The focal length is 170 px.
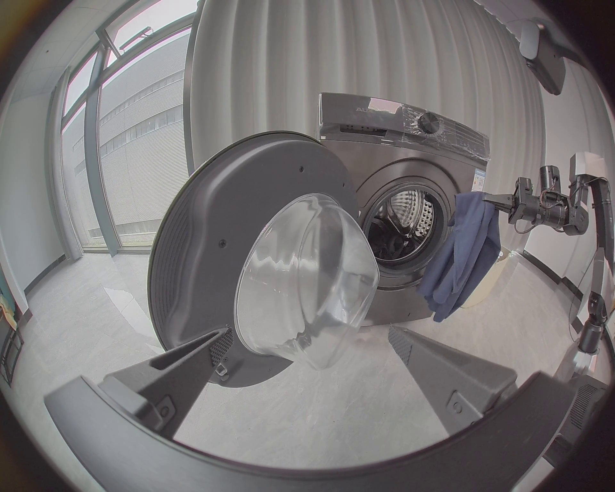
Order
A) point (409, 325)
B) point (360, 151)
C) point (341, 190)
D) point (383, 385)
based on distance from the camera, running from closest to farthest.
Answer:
point (341, 190) → point (360, 151) → point (383, 385) → point (409, 325)

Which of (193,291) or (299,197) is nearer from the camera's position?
(193,291)

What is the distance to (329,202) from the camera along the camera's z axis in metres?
0.261

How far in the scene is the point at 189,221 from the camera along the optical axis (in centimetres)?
12.3

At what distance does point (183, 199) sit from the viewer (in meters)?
0.119

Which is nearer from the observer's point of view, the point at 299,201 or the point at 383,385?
the point at 299,201

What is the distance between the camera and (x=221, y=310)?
6.18 inches

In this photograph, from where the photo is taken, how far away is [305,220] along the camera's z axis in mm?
221

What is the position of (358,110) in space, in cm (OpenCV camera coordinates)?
(12.6, -32.9, 32.4)

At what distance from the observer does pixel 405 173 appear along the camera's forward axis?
40.2 cm

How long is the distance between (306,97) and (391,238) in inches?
32.20

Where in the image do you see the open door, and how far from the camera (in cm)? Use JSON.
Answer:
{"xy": [256, 256], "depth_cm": 17.8}

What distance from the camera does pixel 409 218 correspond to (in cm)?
75.6

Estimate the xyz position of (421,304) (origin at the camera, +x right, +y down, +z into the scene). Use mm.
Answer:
(512, 265, 628)

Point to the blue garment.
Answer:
[463,256]

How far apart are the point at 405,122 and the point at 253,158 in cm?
42.5

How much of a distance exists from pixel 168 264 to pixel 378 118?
49.0cm

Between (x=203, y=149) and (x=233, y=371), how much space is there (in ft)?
3.459

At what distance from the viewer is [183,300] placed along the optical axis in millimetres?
126
